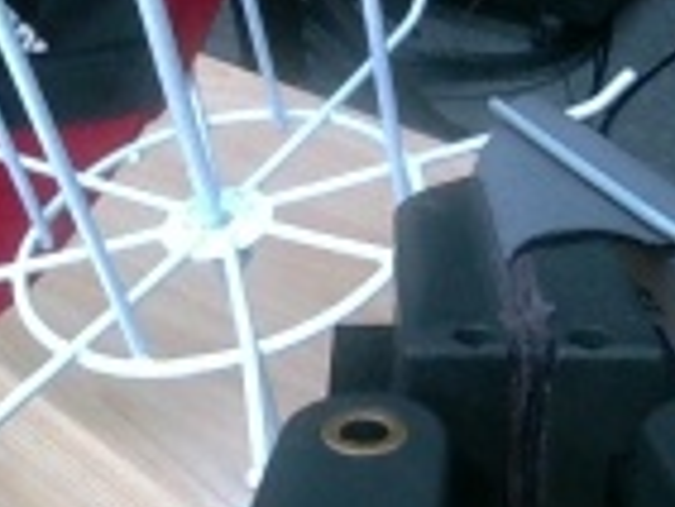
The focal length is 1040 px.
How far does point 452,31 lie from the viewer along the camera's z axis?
187.0 centimetres

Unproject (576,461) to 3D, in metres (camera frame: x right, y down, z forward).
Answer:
(0.019, 0.016, 0.082)

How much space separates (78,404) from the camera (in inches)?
19.48

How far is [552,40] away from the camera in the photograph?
1.80 metres

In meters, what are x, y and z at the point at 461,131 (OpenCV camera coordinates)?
(0.199, -0.194, 1.638)

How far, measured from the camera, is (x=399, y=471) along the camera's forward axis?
70mm

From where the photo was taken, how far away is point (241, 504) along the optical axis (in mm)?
440

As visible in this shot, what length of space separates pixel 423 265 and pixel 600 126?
1.59m

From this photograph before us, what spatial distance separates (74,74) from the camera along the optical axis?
351 millimetres

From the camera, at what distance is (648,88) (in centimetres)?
169.3

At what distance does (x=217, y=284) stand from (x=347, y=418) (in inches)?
18.81

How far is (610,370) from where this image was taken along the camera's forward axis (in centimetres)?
8.0

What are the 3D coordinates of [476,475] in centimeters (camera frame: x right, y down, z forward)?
(1.1, 1.8, 8.3)

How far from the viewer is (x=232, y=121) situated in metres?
0.66
